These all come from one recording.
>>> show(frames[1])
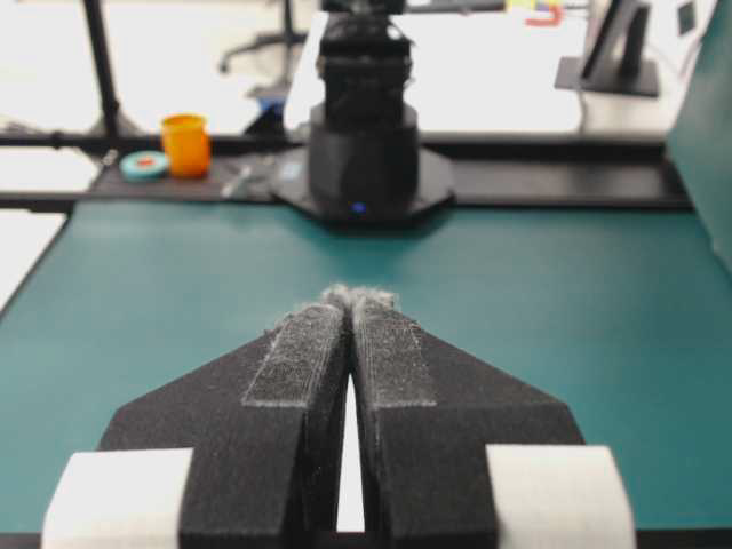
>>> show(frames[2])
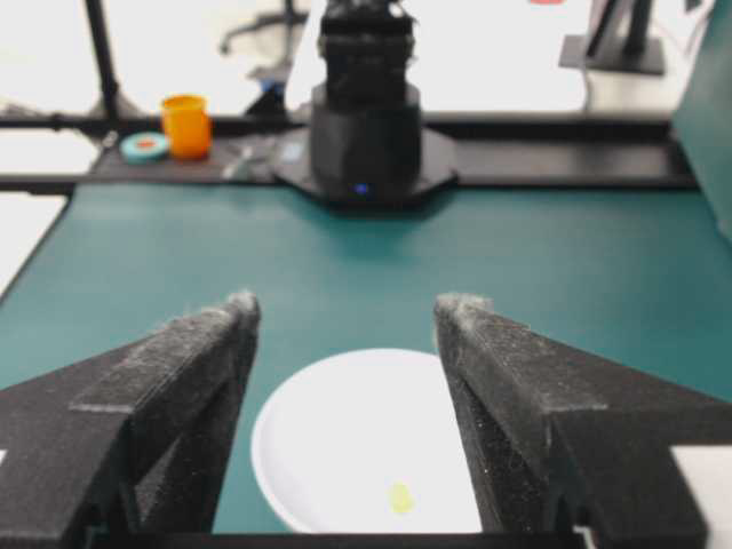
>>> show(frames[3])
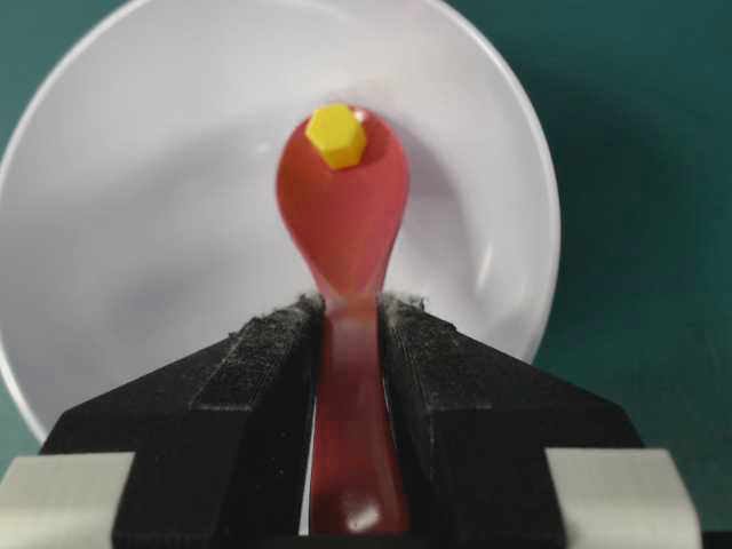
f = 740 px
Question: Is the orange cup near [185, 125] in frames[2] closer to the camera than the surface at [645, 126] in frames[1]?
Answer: yes

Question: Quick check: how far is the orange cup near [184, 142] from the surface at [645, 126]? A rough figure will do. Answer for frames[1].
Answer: 656 mm

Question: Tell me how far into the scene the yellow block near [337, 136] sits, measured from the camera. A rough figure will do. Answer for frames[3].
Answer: 196 mm

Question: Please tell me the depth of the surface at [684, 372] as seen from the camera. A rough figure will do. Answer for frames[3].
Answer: 225 mm

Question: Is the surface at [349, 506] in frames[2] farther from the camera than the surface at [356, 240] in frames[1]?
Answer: no

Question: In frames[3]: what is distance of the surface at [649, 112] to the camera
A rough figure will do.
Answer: 240 mm

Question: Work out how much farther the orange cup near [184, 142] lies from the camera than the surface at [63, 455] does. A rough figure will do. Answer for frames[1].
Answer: 393 mm

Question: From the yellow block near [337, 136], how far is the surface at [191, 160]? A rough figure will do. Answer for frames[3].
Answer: 64 mm

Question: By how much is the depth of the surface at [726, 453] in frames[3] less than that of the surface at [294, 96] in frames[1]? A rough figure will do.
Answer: 851 mm

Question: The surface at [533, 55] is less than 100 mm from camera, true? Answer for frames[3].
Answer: no

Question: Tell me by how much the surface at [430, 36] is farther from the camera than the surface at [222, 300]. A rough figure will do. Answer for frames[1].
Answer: 790 mm

